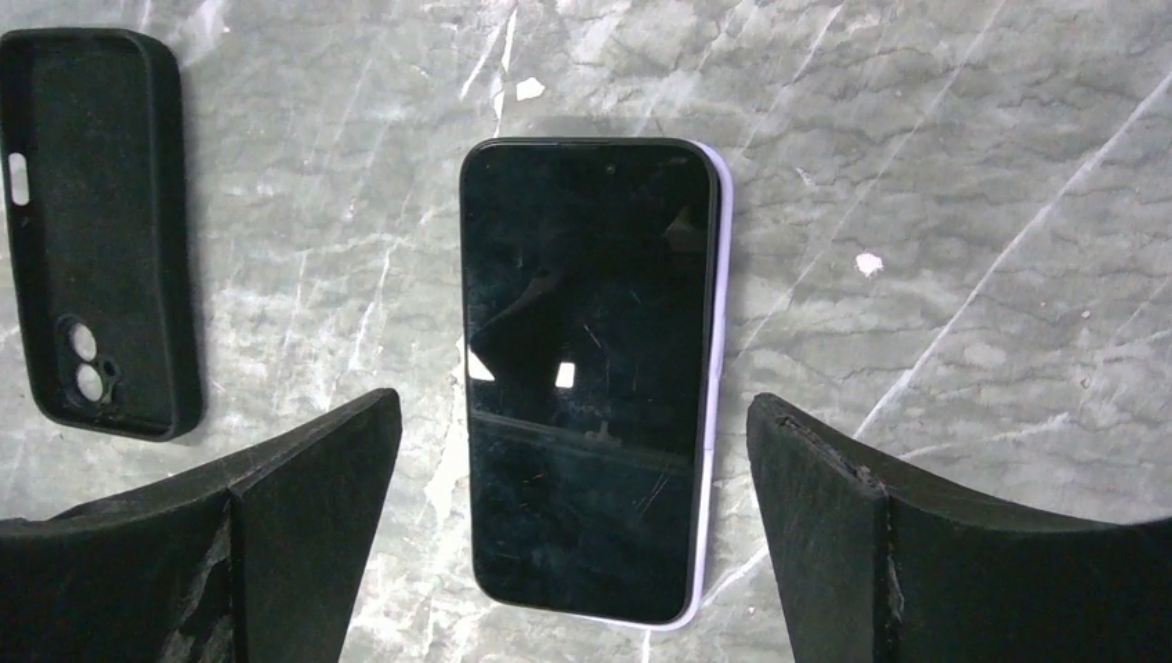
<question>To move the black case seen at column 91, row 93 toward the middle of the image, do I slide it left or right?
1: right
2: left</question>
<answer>1</answer>
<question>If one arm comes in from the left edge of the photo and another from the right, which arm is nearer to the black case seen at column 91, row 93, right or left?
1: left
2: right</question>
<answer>1</answer>
